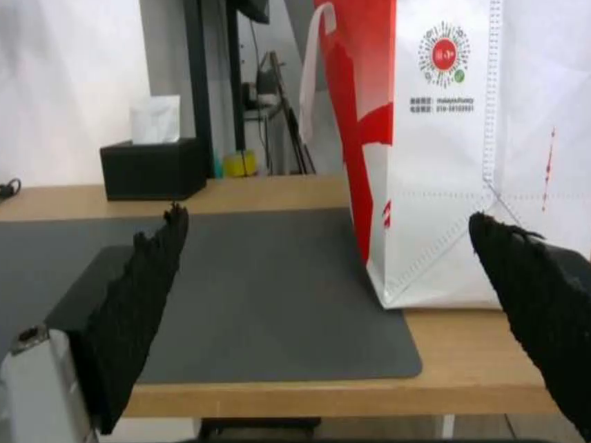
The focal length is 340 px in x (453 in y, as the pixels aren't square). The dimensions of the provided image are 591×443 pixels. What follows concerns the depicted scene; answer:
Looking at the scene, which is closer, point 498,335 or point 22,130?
point 498,335

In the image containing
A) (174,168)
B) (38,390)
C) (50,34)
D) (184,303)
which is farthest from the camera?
(50,34)

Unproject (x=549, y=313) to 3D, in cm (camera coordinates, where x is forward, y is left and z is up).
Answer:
(9.2, -7.1, -1.9)

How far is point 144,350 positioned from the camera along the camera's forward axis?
3.74 inches

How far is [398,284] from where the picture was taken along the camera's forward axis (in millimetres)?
359

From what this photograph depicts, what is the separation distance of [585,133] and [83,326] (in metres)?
0.404

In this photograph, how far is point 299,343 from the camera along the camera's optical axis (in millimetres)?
346

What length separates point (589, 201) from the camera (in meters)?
0.321

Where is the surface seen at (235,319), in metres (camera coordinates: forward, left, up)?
(0.384, 0.068, -0.083)

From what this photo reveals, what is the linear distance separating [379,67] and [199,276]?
0.309 m

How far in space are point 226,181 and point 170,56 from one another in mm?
363

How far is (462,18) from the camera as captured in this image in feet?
1.017

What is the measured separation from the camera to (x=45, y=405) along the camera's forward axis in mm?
63

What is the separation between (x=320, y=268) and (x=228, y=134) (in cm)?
107.0

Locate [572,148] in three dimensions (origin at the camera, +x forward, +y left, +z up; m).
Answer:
(0.311, -0.261, 0.052)

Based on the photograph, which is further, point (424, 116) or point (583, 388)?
point (424, 116)

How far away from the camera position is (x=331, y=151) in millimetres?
3084

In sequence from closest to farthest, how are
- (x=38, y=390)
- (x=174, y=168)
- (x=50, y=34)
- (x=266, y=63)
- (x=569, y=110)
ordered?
(x=38, y=390) → (x=569, y=110) → (x=174, y=168) → (x=50, y=34) → (x=266, y=63)

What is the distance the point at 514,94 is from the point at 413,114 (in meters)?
0.093

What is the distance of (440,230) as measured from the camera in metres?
0.341

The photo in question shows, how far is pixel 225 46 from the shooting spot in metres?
1.387

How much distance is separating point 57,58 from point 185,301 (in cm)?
79.9

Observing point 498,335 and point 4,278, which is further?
point 4,278
